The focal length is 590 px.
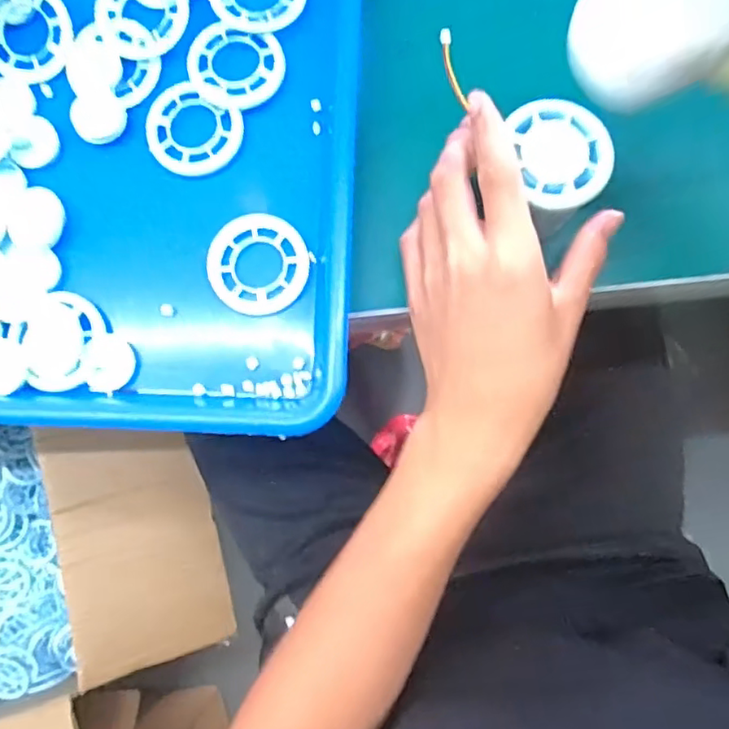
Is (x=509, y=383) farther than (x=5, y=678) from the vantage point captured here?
No

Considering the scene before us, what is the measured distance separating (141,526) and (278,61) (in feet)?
1.750

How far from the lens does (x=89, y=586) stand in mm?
651

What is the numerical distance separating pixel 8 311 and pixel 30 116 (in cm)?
12.5

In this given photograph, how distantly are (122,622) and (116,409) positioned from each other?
1.464 feet

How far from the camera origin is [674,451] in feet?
1.768

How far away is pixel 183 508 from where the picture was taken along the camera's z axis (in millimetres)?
703

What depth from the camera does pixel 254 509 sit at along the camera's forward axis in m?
0.516

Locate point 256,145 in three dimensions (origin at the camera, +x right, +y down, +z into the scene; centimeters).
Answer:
(-6.6, -13.3, 36.2)

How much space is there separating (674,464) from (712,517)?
70.6 cm

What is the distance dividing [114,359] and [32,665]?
61.6 cm

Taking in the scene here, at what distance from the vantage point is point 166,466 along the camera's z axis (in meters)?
0.692

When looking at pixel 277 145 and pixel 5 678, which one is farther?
pixel 5 678

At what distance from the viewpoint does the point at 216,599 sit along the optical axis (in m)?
0.706

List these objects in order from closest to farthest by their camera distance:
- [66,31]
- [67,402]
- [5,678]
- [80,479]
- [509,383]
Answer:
1. [509,383]
2. [67,402]
3. [66,31]
4. [80,479]
5. [5,678]

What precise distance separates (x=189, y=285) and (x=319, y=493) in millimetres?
232

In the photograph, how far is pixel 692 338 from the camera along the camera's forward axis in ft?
3.571

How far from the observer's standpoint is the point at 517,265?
10.82 inches

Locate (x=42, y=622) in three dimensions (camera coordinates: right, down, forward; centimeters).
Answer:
(-42.0, 33.6, 75.9)

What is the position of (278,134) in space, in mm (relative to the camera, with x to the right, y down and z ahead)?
(-52, -139, 362)

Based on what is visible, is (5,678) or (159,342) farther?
(5,678)

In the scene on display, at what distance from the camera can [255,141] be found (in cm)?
36.2

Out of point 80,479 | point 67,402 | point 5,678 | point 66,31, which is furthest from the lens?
point 5,678
